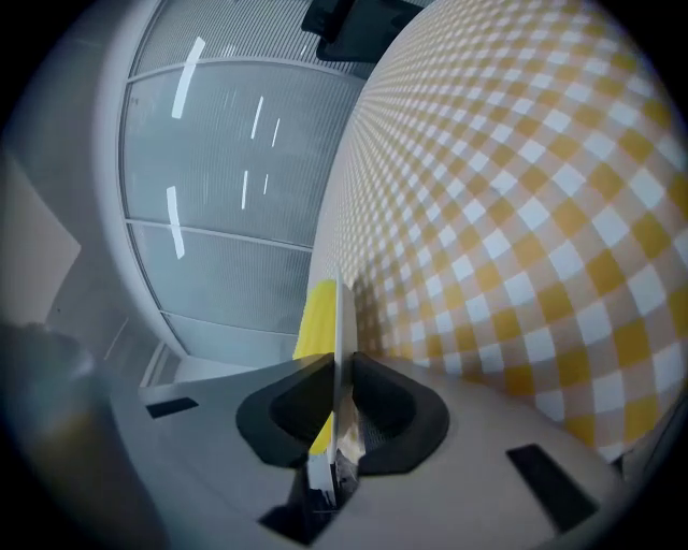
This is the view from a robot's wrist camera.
- viewer distance to the spot at pixel [263, 212]: 91 centimetres.
- the spot at pixel [387, 348] ↔ the spot at pixel [212, 363] distance: 302 centimetres.
- the spot at pixel [387, 348] distance from lens: 11 centimetres.
- measured depth of the spot at pixel [218, 143]: 62 centimetres.
- more distant: the spot at pixel [278, 218] or the spot at pixel [212, 363]: The spot at pixel [212, 363].
- the spot at pixel [266, 309] to the spot at pixel [218, 143] straight line: 132 centimetres.
